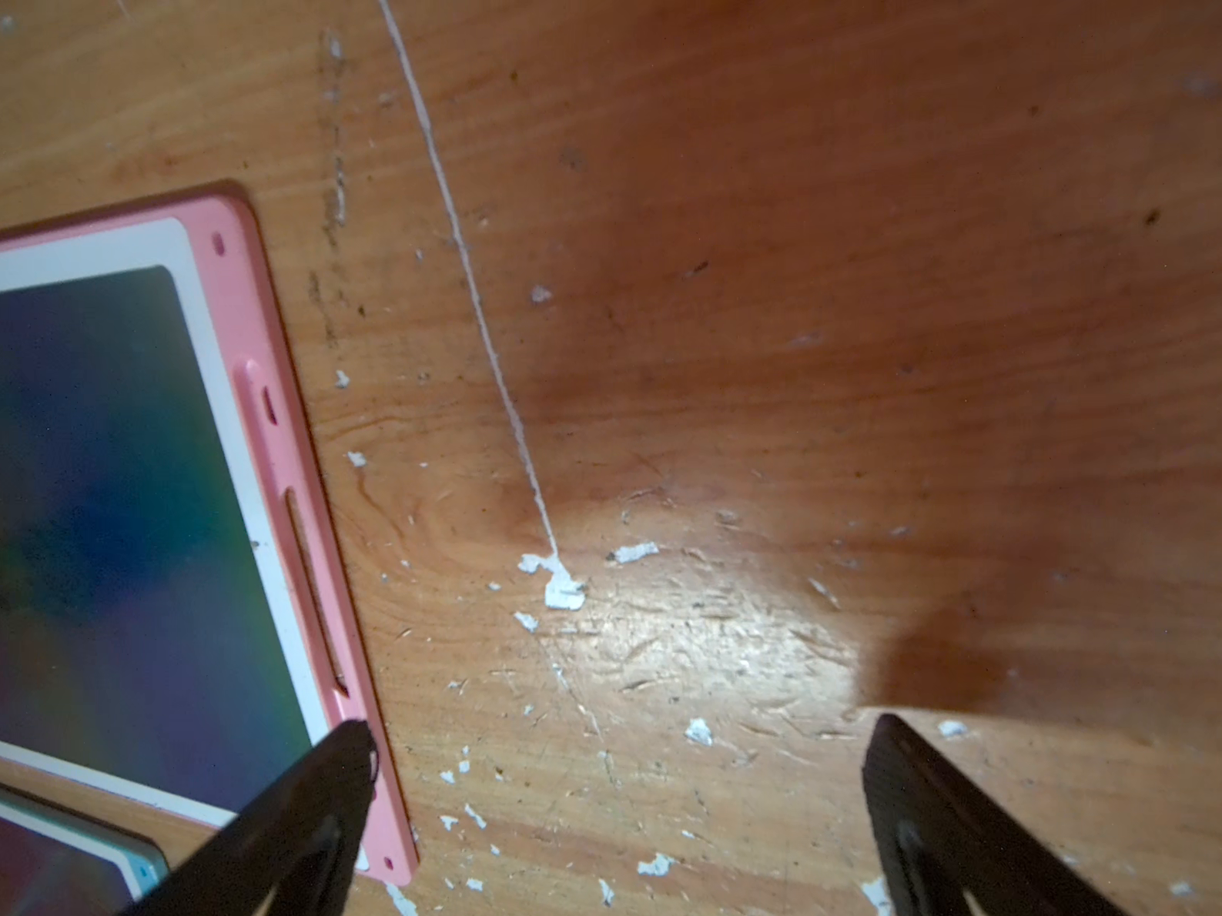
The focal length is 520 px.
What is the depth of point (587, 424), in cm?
10.6
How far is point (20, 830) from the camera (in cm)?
25.4
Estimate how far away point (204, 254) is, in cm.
12.0
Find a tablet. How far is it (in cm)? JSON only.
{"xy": [132, 640], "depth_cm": 17.9}
